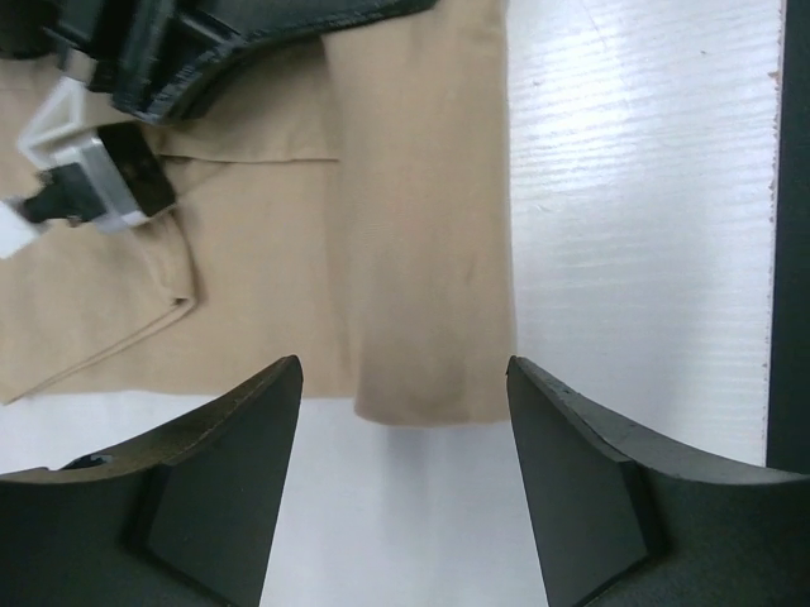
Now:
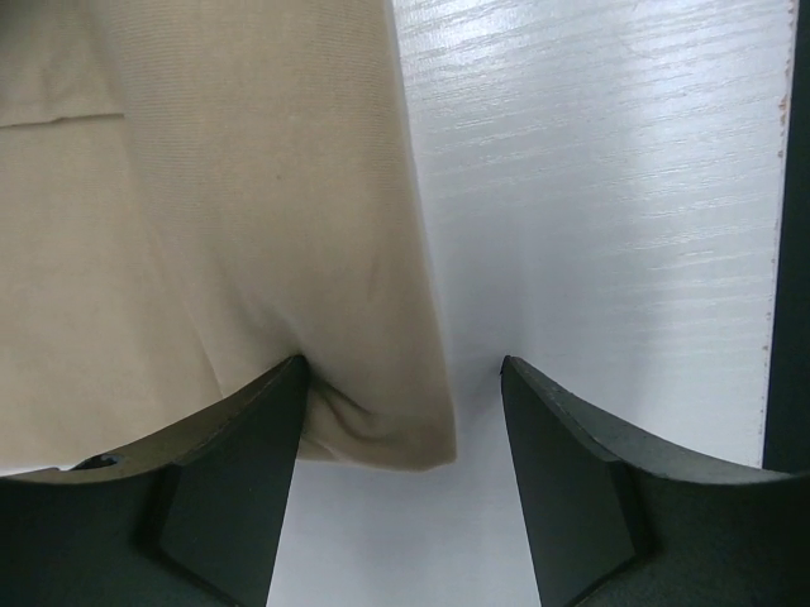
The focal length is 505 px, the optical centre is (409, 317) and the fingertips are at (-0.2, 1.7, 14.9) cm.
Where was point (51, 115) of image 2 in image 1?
[288, 157]
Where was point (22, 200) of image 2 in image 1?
[255, 208]
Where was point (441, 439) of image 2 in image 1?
[499, 400]
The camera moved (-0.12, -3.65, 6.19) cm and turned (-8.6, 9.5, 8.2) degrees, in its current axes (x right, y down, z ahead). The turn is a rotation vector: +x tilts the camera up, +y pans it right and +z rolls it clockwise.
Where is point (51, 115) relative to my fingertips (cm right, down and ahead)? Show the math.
Same point in image 1: (288, 157)
Lens distortion: small
Without the rotation = (288, 157) rotated by (8.6, -9.5, -8.2) degrees = (153, 84)
Disparity in x = 153 - 51 = 102 px
Pixels from centre = 153 - 409 = -256 px
Depth = (focal length * move right - pixels from centre * move ahead) / disparity = (505 * (-0.12) - (-256) * 6.19) / 102 = (-60.6 - (-1584.64)) / 102 = 1524.04 / 102 = 14.9 cm
Right of the camera: about -10.8 cm
Down from the camera: about -6.1 cm
Offset = (right, down, depth) - fingertips = (-10.8, -6.1, 14.9) - (-0.2, 1.7, 14.9) = (-10.6, -7.8, 0.0) cm
Is that point where the fingertips would close? no
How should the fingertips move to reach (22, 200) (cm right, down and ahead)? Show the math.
Same point in image 1: (255, 208)
Lens distortion: small
Without the rotation = (255, 208) rotated by (8.6, -9.5, -8.2) degrees = (126, 147)
Disparity in x = 126 - 22 = 104 px
Pixels from centre = 126 - 409 = -283 px
Depth = (focal length * move right - pixels from centre * move ahead) / disparity = (505 * (-0.12) - (-283) * 6.19) / 104 = (-60.6 - (-1751.77)) / 104 = 1691.17 / 104 = 16.3 cm
Right of the camera: about -12.7 cm
Down from the camera: about -3.9 cm
Offset = (right, down, depth) - fingertips = (-12.7, -3.9, 16.3) - (-0.2, 1.7, 14.9) = (-12.5, -5.6, 1.4) cm
Is that point where the fingertips would close? no
